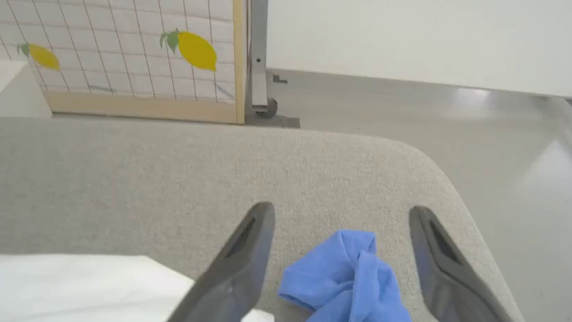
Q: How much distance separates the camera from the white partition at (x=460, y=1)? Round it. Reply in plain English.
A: Looks like 90 centimetres.
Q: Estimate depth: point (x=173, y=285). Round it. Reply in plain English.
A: 24 centimetres, roughly.
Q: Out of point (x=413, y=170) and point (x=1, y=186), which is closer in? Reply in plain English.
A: That's point (x=1, y=186).
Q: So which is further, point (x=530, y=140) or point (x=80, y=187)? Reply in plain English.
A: Point (x=530, y=140) is farther.
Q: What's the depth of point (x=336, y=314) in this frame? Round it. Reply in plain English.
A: The depth is 20 centimetres.
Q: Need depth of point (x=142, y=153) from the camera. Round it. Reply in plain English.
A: Point (x=142, y=153) sits about 35 centimetres away.
